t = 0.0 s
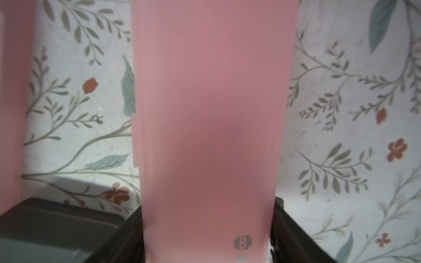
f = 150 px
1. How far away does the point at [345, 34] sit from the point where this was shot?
9.3 cm
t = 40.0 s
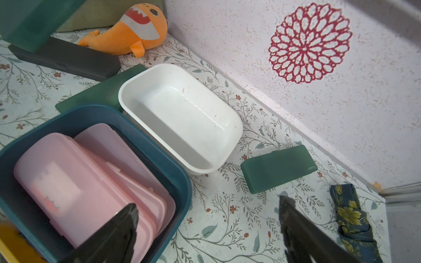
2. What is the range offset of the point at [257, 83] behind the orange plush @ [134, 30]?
11.0 cm
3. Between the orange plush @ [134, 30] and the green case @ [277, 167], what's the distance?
48.3 cm
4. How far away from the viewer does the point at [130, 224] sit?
8.8 cm
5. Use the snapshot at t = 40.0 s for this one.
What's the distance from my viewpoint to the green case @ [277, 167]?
34.9 cm
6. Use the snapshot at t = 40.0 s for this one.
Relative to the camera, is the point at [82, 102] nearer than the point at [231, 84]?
Yes
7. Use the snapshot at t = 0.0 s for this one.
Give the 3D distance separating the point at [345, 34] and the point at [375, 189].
11.5 cm
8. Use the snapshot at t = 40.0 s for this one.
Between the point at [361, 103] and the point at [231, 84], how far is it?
33.7 cm
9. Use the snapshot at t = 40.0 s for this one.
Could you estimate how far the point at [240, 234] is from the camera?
28.0 cm
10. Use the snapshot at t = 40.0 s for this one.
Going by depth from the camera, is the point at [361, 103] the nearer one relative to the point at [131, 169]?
No
